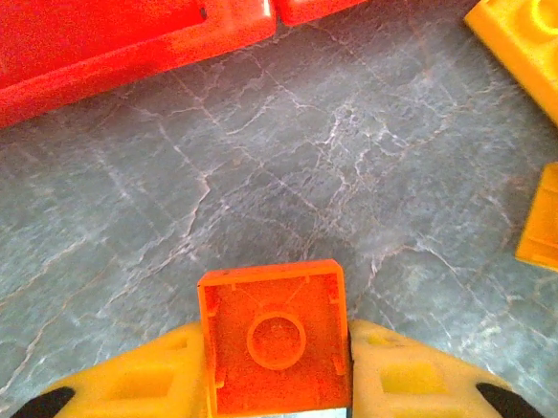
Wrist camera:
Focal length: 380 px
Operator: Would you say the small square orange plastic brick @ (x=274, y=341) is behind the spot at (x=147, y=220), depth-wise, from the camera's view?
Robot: No
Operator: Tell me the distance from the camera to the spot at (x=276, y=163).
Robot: 4.6 inches
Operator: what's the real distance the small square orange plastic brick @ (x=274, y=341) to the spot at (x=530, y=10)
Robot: 4.4 inches
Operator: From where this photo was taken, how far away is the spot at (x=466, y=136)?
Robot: 4.6 inches
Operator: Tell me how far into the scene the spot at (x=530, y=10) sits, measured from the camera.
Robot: 4.1 inches
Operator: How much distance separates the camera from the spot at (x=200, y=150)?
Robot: 4.6 inches
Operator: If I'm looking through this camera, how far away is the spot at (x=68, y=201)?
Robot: 4.6 inches
